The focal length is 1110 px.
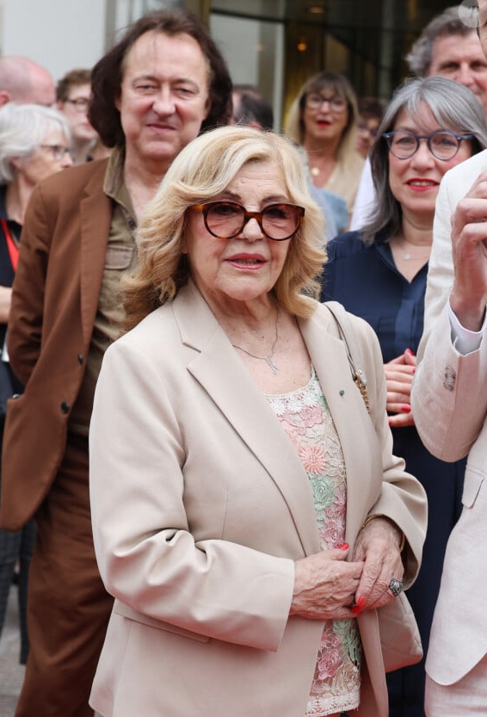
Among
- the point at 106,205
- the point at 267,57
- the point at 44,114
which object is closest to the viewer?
the point at 106,205

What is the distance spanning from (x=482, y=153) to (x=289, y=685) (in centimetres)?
129

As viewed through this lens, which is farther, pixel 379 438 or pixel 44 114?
pixel 44 114

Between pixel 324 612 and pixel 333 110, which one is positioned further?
pixel 333 110

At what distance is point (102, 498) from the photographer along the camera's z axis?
246 centimetres

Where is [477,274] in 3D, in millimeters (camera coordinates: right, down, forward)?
(453, -163, 2146)

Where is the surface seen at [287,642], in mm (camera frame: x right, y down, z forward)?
(101, 645, 2517)

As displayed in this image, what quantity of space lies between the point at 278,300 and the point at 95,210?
1.15 meters

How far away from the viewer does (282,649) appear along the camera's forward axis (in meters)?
2.51

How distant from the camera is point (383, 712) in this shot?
274 cm

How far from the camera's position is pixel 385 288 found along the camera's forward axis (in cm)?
378

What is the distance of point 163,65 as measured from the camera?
391 cm

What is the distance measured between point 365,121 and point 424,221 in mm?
4616

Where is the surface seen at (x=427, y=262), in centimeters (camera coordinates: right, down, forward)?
(63, -33, 379)

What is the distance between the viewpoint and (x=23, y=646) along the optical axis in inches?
200

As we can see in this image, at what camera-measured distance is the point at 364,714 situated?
2782 millimetres

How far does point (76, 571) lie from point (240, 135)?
1.73 meters

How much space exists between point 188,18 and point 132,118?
48 cm

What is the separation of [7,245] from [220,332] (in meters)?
2.41

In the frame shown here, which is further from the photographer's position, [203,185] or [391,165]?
[391,165]

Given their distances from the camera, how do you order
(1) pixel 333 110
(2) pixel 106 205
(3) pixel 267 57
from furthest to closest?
1. (3) pixel 267 57
2. (1) pixel 333 110
3. (2) pixel 106 205

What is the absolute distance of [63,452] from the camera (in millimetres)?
3768

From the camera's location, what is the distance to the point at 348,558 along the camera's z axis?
264 centimetres
